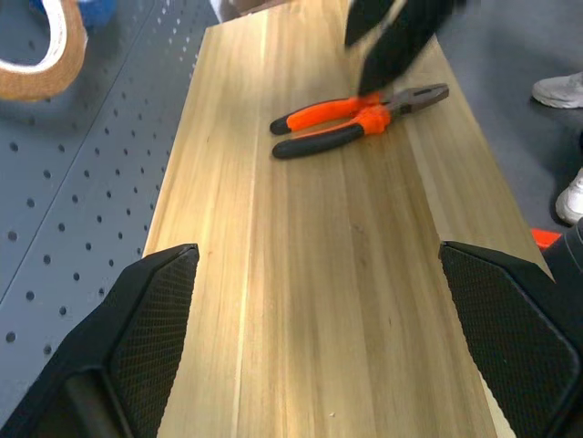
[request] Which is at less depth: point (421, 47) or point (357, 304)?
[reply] point (421, 47)
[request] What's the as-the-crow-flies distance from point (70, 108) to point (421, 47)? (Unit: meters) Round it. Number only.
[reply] 0.24
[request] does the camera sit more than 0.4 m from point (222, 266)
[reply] No
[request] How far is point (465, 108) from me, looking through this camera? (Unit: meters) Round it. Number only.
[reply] 0.30
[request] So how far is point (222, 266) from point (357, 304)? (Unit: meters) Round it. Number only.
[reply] 0.11
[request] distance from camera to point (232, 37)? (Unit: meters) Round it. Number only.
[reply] 0.50
